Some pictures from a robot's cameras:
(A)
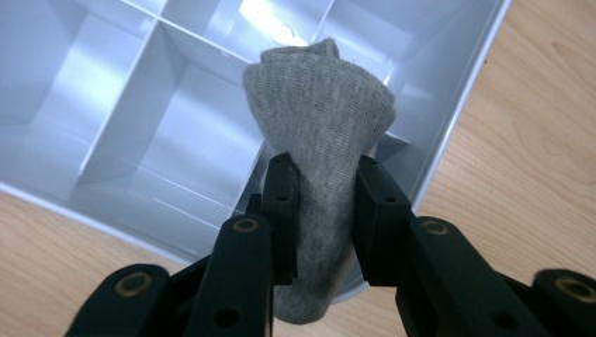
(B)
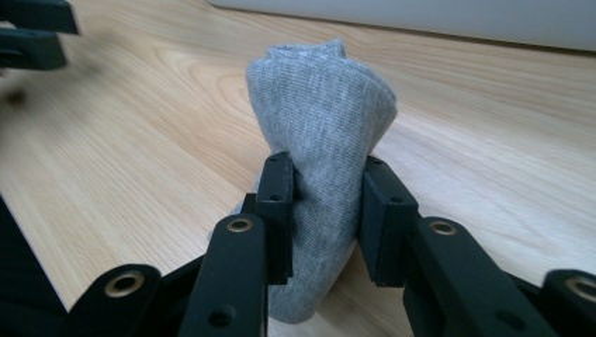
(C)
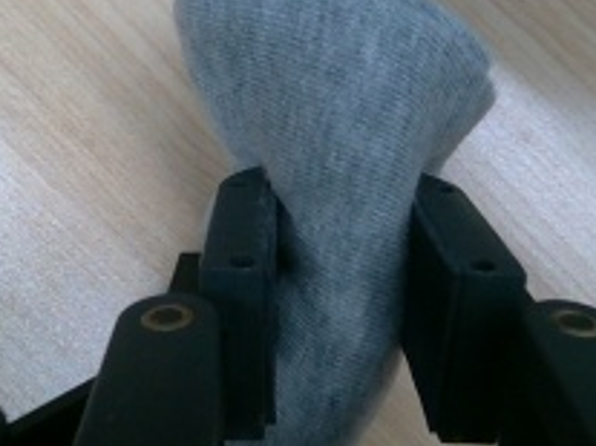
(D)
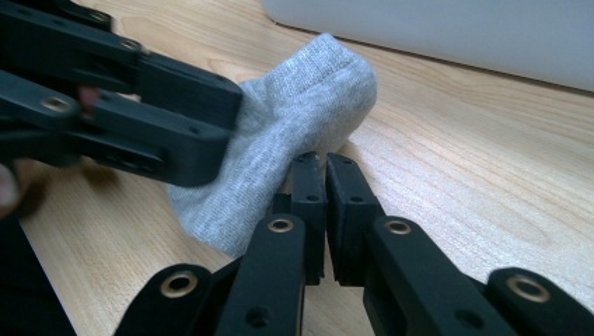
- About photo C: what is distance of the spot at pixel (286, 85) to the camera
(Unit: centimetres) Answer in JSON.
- {"value_cm": 7.8}
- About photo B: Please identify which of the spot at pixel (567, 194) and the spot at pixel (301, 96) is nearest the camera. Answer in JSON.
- {"value": "spot at pixel (301, 96)"}
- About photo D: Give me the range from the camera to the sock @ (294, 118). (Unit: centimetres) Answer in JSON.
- {"value_cm": 8.7}
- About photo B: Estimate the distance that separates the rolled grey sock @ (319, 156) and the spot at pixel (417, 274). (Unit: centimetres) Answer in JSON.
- {"value_cm": 3.6}
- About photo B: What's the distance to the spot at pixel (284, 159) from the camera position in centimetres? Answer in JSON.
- {"value_cm": 8.7}
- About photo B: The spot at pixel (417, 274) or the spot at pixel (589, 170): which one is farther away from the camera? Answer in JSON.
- {"value": "spot at pixel (589, 170)"}
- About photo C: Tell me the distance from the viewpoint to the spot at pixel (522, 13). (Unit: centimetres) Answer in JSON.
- {"value_cm": 13.4}
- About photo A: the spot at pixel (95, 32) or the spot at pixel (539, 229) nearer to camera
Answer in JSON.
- {"value": "spot at pixel (95, 32)"}
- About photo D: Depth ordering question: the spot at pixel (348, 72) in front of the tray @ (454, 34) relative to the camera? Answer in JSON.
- {"value": true}
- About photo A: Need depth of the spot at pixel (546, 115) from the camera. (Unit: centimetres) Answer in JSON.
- {"value_cm": 21.1}
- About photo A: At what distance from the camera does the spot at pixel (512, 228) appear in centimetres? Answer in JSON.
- {"value_cm": 20.8}
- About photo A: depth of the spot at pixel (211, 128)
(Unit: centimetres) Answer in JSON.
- {"value_cm": 18.4}
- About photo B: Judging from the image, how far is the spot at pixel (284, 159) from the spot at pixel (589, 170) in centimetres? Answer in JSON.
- {"value_cm": 10.4}
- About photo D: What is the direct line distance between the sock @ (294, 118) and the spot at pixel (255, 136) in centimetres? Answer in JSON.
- {"value_cm": 1.6}
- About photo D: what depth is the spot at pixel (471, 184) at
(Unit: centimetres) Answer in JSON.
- {"value_cm": 12.1}
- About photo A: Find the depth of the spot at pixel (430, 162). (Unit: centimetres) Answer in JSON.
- {"value_cm": 12.4}
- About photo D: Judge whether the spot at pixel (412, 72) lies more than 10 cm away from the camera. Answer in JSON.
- {"value": true}
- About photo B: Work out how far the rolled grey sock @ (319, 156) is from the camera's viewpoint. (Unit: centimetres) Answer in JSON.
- {"value_cm": 8.0}
